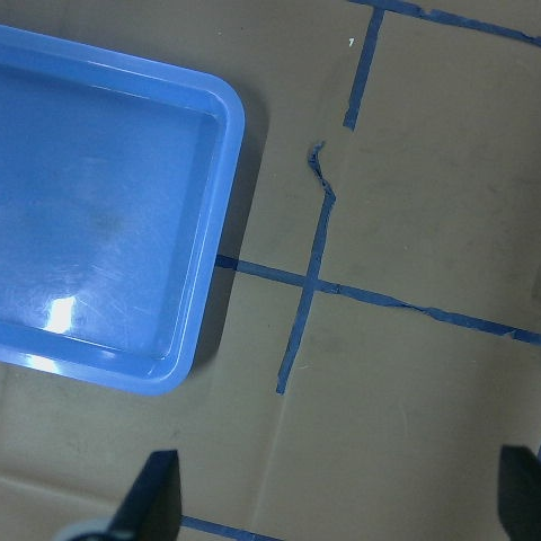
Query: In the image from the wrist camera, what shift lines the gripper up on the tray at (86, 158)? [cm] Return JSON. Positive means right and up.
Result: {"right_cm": -19.4, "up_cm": 12.7}
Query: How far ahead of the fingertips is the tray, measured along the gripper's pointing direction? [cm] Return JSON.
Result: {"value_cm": 29.9}
